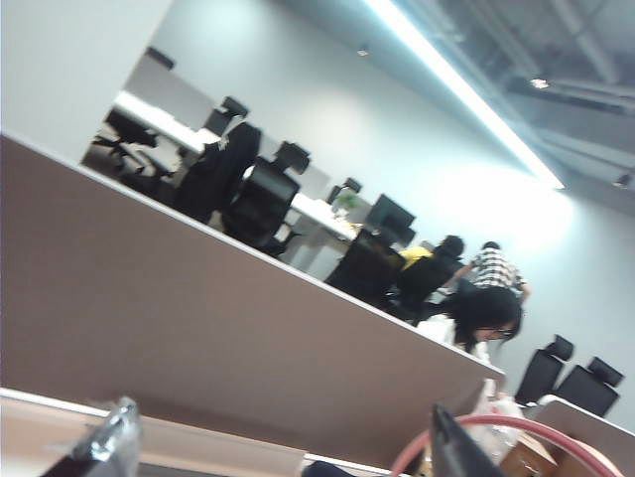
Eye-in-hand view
Can you measure the surface at x=556, y=79 to the surface at x=223, y=265? Reply in plain English.
543 centimetres or so.

